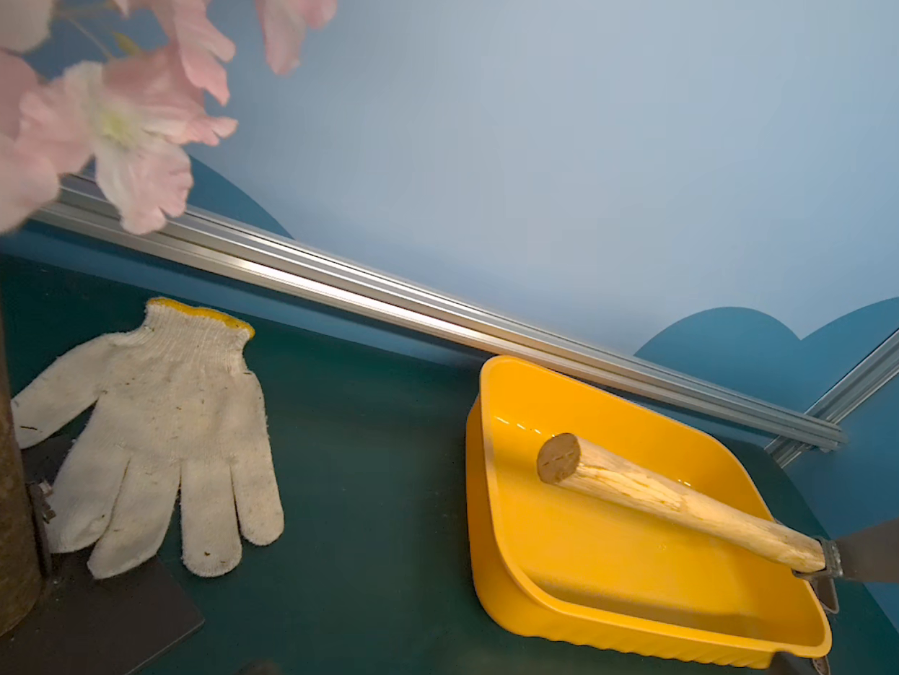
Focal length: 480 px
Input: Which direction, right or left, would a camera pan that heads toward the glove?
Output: Left
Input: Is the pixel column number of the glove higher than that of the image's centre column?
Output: No
